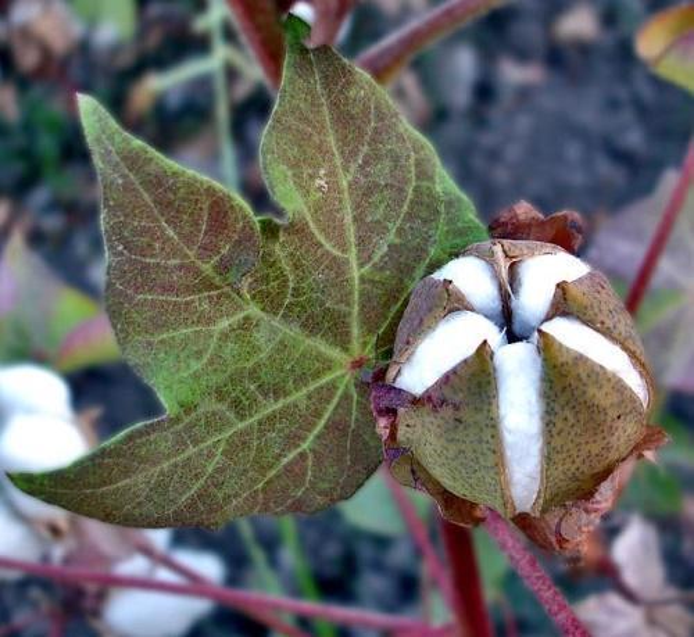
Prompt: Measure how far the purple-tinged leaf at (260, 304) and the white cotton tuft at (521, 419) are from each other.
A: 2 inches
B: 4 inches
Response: A

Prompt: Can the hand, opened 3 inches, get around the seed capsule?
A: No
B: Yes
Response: B

